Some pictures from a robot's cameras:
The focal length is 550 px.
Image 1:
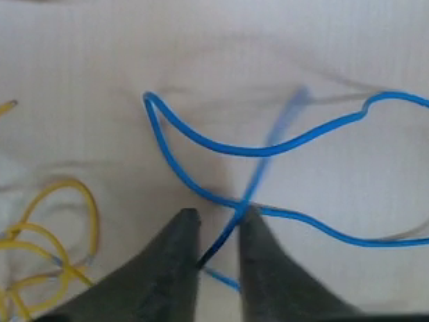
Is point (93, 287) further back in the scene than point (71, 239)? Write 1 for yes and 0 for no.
0
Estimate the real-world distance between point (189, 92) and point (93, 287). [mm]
It comes to 76 millimetres.
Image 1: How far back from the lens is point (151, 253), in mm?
Close to 108 millimetres.
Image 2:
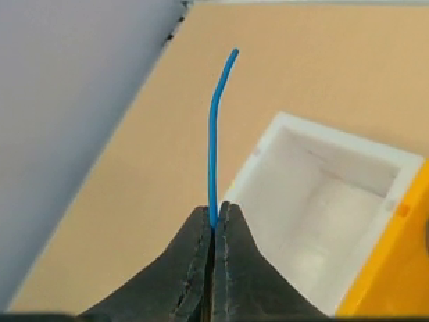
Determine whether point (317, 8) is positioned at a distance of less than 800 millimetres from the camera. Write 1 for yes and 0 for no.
1
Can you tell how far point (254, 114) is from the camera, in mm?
It's about 524 millimetres away.
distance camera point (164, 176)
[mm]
Its depth is about 556 millimetres.
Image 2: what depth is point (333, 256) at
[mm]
Maybe 400 millimetres.
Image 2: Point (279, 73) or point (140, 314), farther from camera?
Point (279, 73).
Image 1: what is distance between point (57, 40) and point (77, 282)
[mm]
71 millimetres
